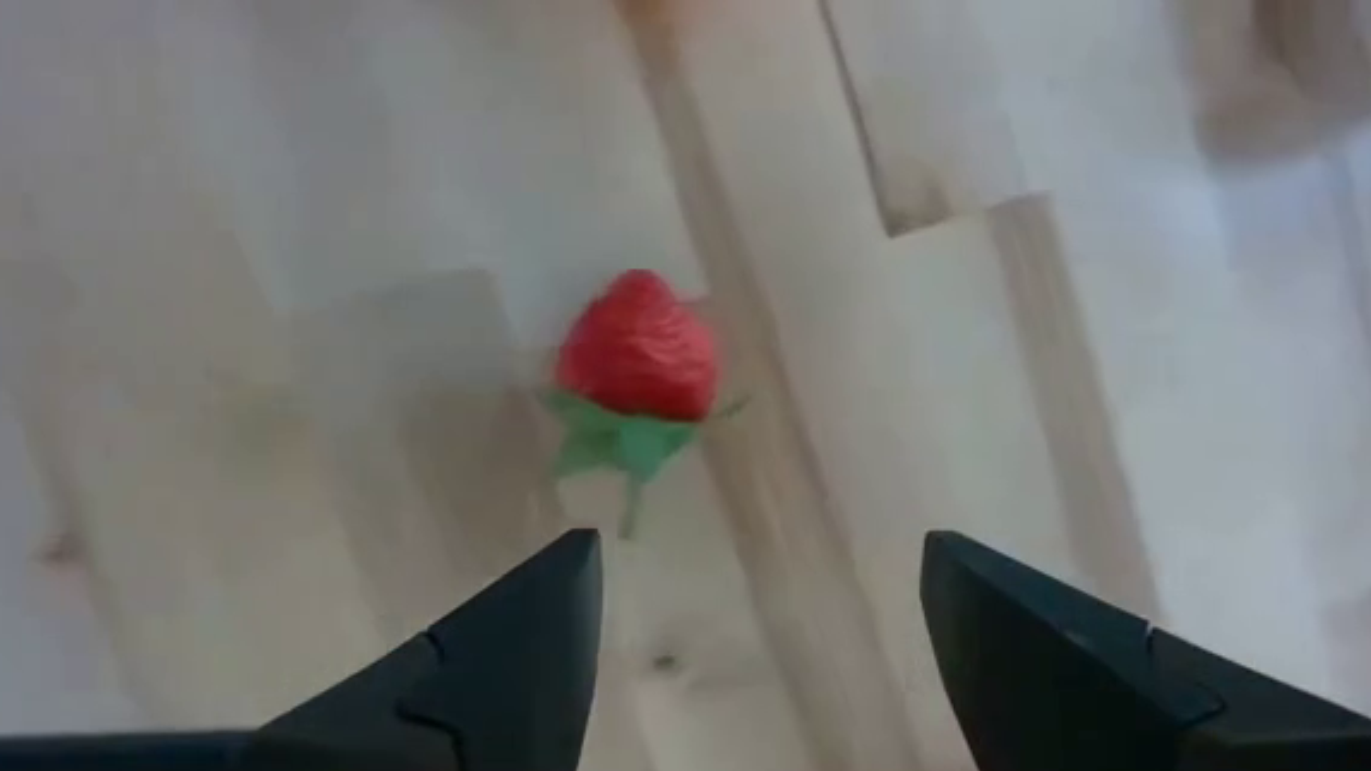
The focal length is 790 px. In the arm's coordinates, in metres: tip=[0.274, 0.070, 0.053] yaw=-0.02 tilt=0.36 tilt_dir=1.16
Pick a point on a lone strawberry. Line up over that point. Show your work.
Lone strawberry: at (642, 354)
Going straight down, the gripper lands at: (716, 509)
Offset right in the picture: about -0.018 m
Offset up in the picture: about 0.032 m
Picture right, in the arm's axes = (cos(yaw), sin(yaw)) = (cos(-0.02), sin(-0.02)) = (1.000, -0.020)
Picture up, in the arm's axes = (-sin(yaw), cos(yaw)) = (0.020, 1.000)
Move = offset right * picture right + offset up * picture up = -0.018 * (1.000, -0.020) + 0.032 * (0.020, 1.000) = (-0.017, 0.032) m
New position = tip + move = (0.274, 0.070) + (-0.017, 0.032) = (0.257, 0.102) m
Distance to move = sqrt((-0.017)^2 + 0.032^2) = 0.036 m
Lined up already (within 0.02 m)? 0.036 >= 0.02, so no
